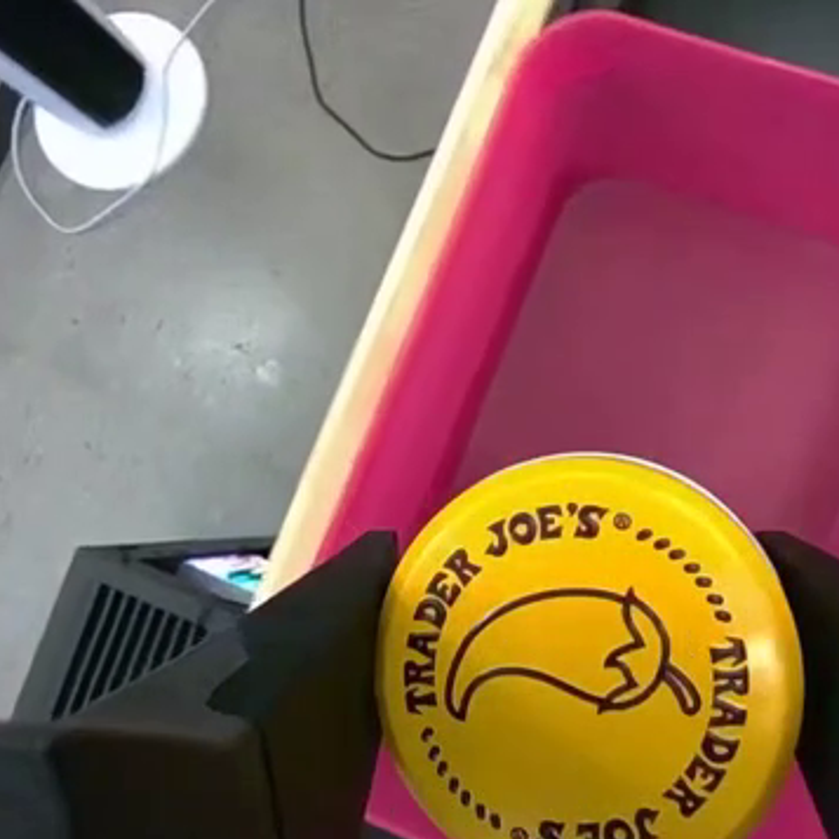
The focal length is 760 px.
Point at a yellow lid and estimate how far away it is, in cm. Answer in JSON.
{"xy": [572, 635], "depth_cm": 8.0}
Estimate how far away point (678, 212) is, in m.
0.224
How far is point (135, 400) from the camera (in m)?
1.169
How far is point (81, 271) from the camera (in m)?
1.208
